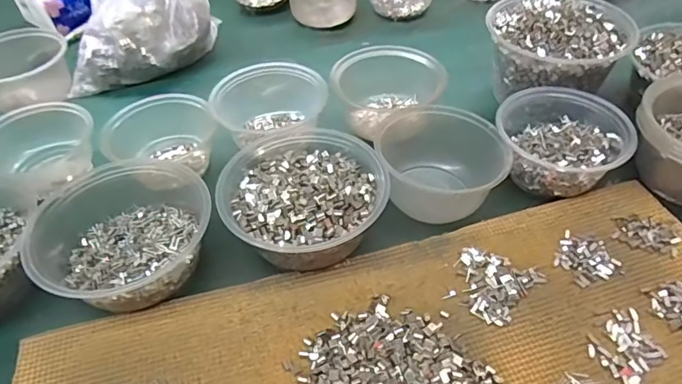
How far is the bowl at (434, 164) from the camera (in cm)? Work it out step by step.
Edges: (374, 148), (510, 149)
True span ≈ 12.5 cm
Apparent span = √((510 - 374)² + (149 - 148)²) = 136 px
Focal length ≈ 500 px
Distance from the camera = focal length × true span / apparent span = 500 × 12.5 / 136 = 46.0 cm
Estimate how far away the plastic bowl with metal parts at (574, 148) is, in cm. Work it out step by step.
Edges: (498, 132), (636, 132)
True span ≈ 13.0 cm
Apparent span = 636 - 498 = 138 px
Distance from the camera = focal length × true span / apparent span = 500 × 13.0 / 138 = 47.1 cm
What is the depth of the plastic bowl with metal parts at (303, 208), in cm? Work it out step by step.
Edges: (215, 199), (388, 199)
True span ≈ 14.9 cm
Apparent span = 388 - 215 = 173 px
Distance from the camera = focal length × true span / apparent span = 500 × 14.9 / 173 = 43.1 cm
